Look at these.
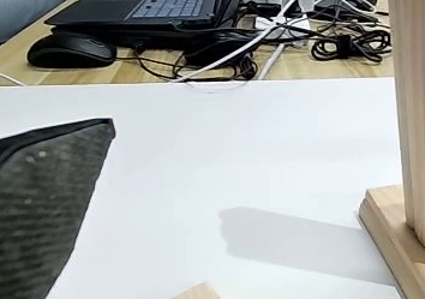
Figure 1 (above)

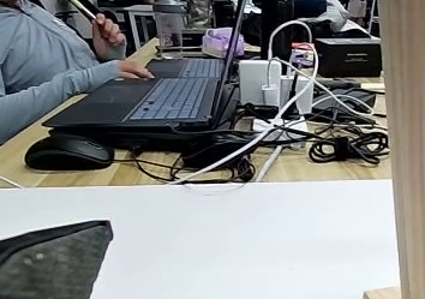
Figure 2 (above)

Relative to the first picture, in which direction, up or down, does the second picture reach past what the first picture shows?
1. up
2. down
1
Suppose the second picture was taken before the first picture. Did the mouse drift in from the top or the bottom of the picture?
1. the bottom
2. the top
1
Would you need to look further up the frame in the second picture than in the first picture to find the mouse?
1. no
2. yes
1
